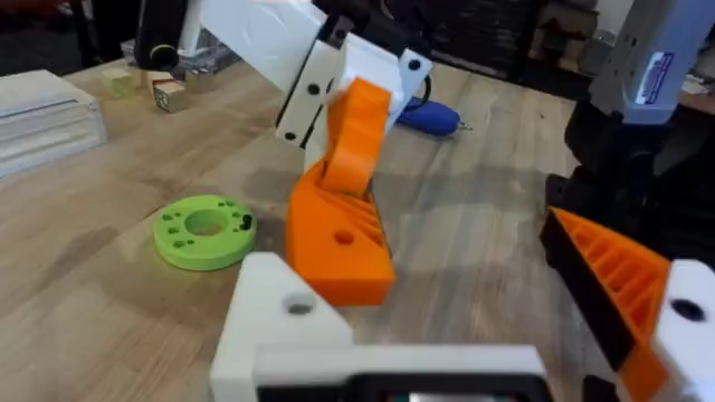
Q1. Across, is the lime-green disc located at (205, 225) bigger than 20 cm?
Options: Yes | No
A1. No

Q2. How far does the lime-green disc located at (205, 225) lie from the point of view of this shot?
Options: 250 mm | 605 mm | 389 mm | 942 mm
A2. 389 mm

